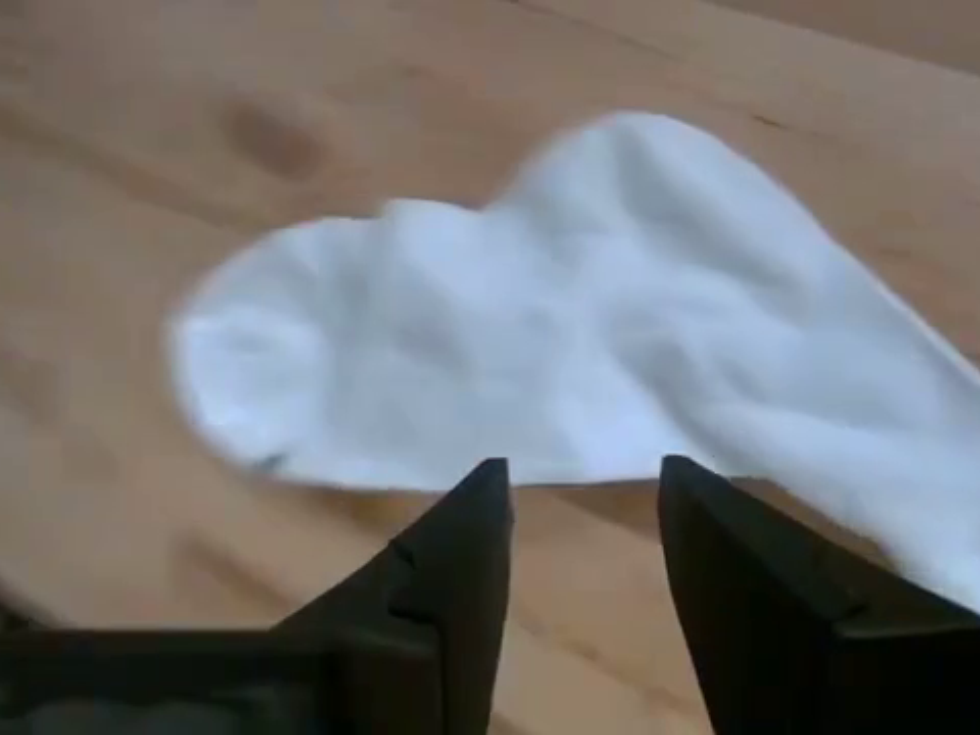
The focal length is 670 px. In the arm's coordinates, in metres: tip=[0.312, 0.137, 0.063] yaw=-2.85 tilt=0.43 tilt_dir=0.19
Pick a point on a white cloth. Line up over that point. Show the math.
White cloth: at (611, 323)
Going straight down, the gripper lands at: (681, 372)
Offset right in the picture ~ -0.018 m
Offset up in the picture ~ 0.012 m
Picture right, in the arm's axes = (cos(yaw), sin(yaw)) = (cos(-2.85), sin(-2.85)) = (-0.958, -0.287)
Picture up, in the arm's axes = (-sin(yaw), cos(yaw)) = (0.287, -0.958)
Move = offset right * picture right + offset up * picture up = -0.018 * (-0.958, -0.287) + 0.012 * (0.287, -0.958) = (0.021, -0.006) m
New position = tip + move = (0.312, 0.137) + (0.021, -0.006) = (0.333, 0.131) m
Distance to move = sqrt(0.021**2 + (-0.006)**2) = 0.022 m
Already lined up (within 0.02 m)? 0.022 >= 0.02, so no
